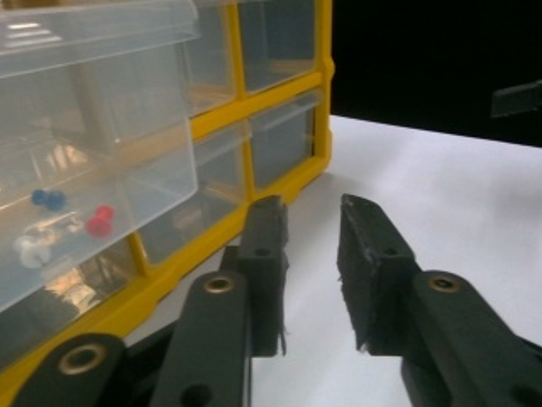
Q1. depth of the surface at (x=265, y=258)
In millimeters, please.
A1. 79

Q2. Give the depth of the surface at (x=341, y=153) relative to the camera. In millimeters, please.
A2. 487

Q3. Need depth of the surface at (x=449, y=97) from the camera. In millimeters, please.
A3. 744

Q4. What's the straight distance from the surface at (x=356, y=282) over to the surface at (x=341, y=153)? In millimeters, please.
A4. 417

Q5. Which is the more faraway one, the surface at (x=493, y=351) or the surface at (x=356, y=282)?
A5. surface at (x=356, y=282)

